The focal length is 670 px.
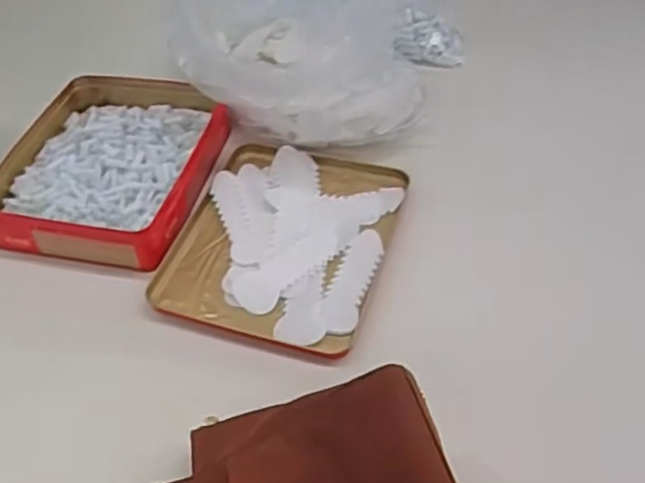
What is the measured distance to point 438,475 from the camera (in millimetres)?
390

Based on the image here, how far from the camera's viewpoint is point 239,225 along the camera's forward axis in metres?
0.682

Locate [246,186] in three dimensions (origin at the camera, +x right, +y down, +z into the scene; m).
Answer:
(-0.081, -0.058, 0.708)

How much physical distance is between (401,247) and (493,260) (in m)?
0.090

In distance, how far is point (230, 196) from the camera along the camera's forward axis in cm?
70.2

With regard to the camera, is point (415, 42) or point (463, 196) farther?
point (415, 42)

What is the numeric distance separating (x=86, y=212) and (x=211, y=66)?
203mm

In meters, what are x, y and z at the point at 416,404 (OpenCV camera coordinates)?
(0.058, 0.101, 0.421)

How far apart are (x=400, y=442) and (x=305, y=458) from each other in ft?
0.218

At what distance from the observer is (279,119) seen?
744 mm

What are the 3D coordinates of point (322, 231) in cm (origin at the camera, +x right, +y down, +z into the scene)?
(0.0, -1.0, 67.7)

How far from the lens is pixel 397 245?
66.8cm

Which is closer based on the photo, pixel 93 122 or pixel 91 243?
pixel 91 243

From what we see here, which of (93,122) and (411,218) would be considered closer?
(411,218)

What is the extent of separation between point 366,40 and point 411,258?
276 millimetres

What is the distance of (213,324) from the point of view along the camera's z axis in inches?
23.96

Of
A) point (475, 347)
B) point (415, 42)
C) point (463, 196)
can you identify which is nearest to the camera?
point (475, 347)

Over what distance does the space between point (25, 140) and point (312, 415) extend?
1.599ft

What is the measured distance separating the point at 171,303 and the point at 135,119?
10.60 inches

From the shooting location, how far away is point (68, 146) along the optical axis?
0.748 m

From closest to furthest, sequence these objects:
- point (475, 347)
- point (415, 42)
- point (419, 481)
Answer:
point (419, 481), point (475, 347), point (415, 42)

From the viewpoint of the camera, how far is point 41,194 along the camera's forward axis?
2.287 ft

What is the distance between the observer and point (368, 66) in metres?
0.799
